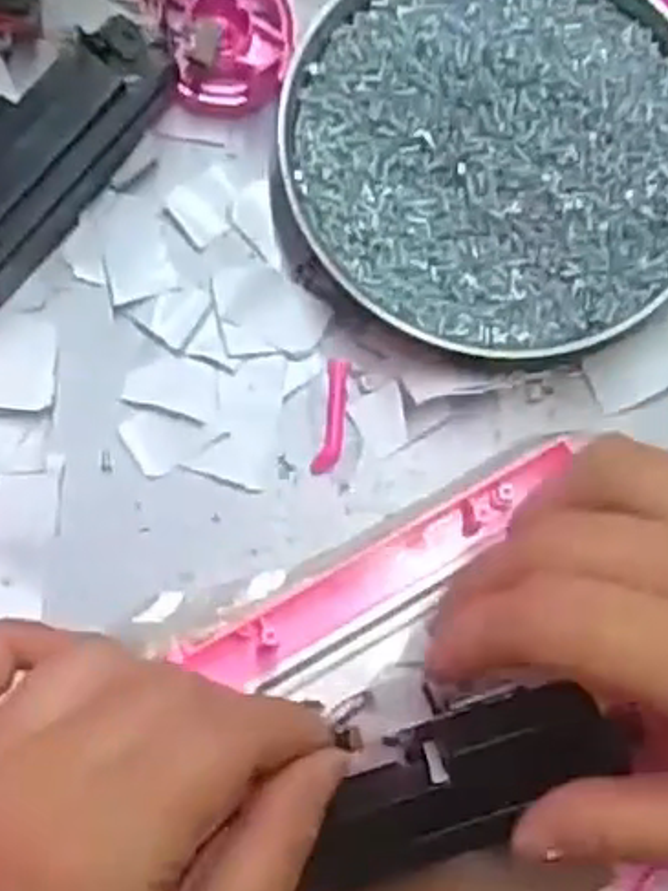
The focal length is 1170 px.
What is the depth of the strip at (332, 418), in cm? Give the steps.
Edge pixels: (341, 359), (322, 475)
Real size ≈ 3.7 cm
Size in the image = sqrt((341 - 322)^2 + (475 - 359)^2) = 118 px
Distance = focal length * real size / size in the image = 1170 * 3.7 / 118 = 36.7 cm
